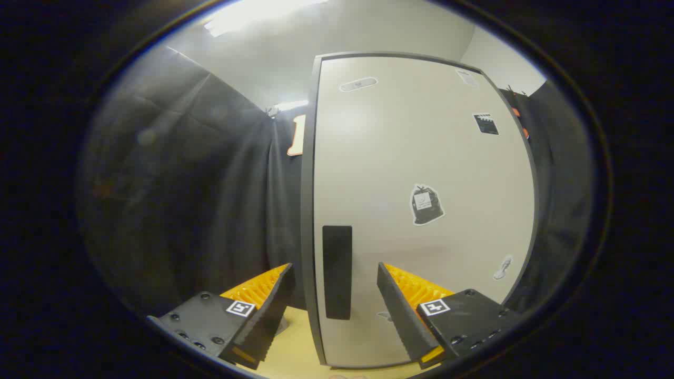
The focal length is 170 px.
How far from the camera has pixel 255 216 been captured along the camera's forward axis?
753 millimetres

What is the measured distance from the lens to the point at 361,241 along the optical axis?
181 millimetres

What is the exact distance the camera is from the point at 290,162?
0.83 meters

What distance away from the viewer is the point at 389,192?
18.0cm

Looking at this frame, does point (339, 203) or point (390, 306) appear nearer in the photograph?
point (390, 306)

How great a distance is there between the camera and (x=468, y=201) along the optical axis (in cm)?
15.9

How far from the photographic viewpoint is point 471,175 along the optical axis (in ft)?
0.53

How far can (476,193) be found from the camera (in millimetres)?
157

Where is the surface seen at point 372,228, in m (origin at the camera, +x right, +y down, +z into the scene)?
(0.032, 0.040, 0.180)

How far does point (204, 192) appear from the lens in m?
0.51

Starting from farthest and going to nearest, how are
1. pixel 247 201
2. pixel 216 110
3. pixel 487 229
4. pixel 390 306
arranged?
pixel 247 201 → pixel 216 110 → pixel 487 229 → pixel 390 306

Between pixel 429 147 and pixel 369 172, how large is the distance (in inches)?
3.15

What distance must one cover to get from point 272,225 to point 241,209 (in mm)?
180

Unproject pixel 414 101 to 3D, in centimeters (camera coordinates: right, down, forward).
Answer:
(9.7, -14.5, 18.3)

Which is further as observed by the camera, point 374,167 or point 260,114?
point 260,114

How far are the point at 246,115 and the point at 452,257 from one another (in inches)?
38.99

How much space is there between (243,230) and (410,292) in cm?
77.9

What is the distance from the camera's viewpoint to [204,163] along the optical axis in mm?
505

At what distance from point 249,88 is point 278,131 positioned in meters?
1.49

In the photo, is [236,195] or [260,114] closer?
[236,195]

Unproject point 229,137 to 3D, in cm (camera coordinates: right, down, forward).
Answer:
(-50.2, -30.6, 61.5)

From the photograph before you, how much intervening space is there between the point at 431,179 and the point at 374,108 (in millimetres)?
126

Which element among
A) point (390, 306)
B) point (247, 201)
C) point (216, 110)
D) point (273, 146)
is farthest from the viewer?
point (273, 146)
